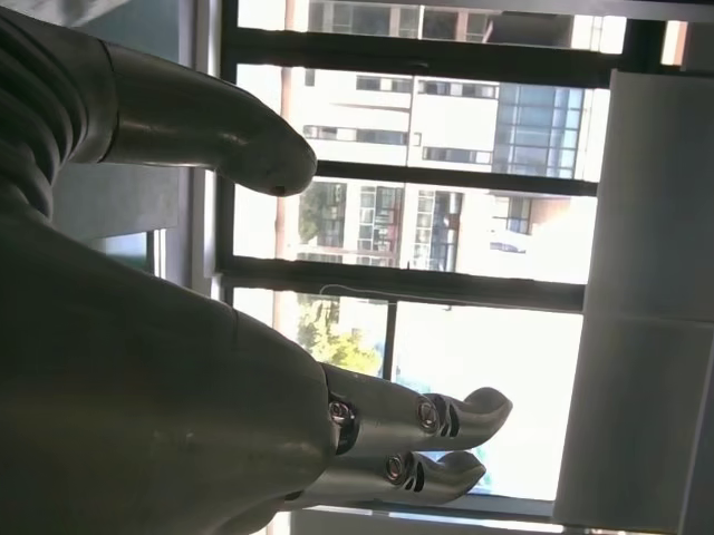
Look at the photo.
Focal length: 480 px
Please tell me the depth of the spot at pixel column 615, row 47 as seen from the camera. (in feet) Roughly is fine.
Maybe 7 feet.

distance from camera to the spot at pixel column 702, row 342, in feet? Roughly is fine.
It's roughly 7 feet from the lens.

How far off is the spot at pixel column 594, row 85 from whoever took this picture, in feet? Roughly is fine.
Maybe 8 feet.

how far away is the spot at pixel column 295, row 71 from the camera in this shot
(in feet) Roughly is fine.
That's 8 feet.

